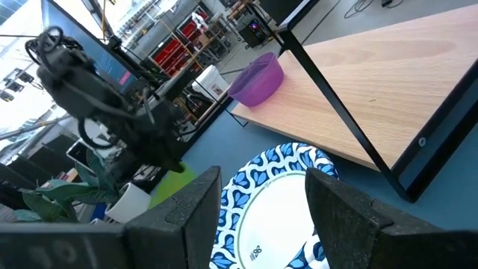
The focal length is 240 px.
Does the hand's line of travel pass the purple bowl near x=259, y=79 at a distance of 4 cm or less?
Yes.

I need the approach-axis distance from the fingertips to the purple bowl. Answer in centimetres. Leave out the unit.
36.2

